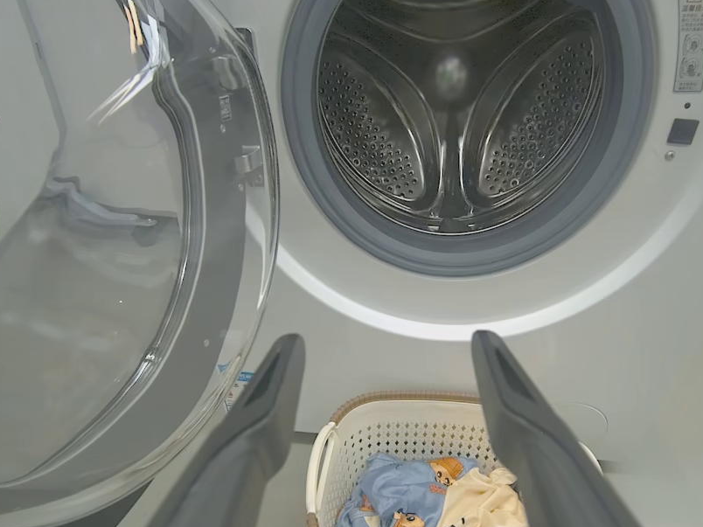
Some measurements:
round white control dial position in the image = No round white control dial visible.
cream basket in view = Yep.
